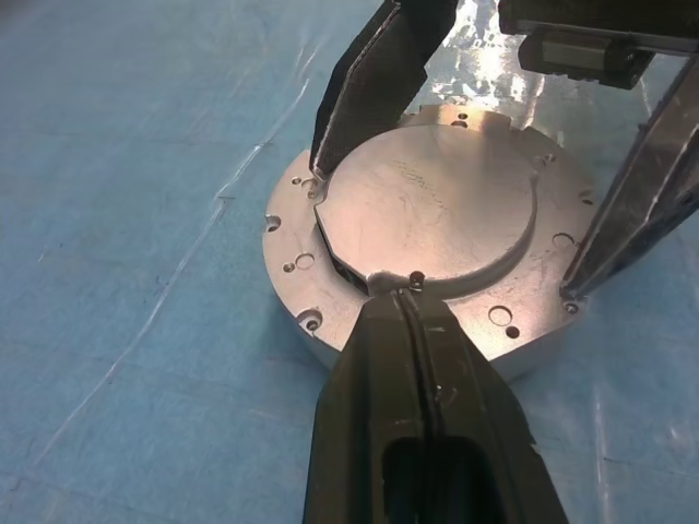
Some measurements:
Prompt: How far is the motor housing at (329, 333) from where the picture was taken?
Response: 10.4 centimeters

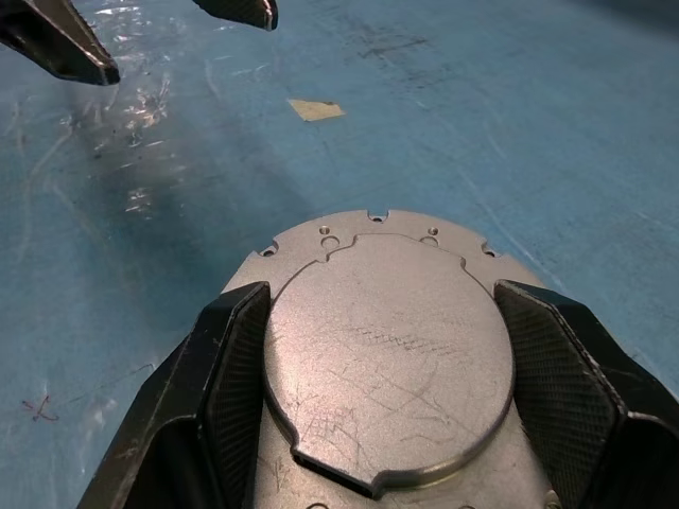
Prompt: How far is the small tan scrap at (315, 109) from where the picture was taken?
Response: 24.0 centimeters

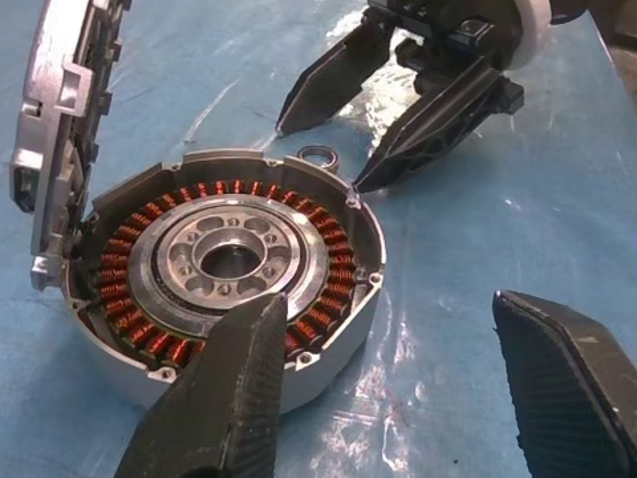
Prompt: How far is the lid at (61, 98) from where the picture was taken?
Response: 10.1 centimeters

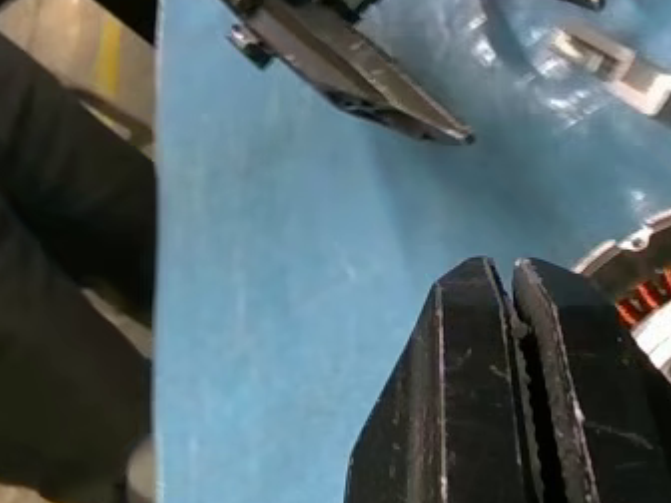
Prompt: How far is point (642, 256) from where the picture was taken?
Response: 16.6 centimeters

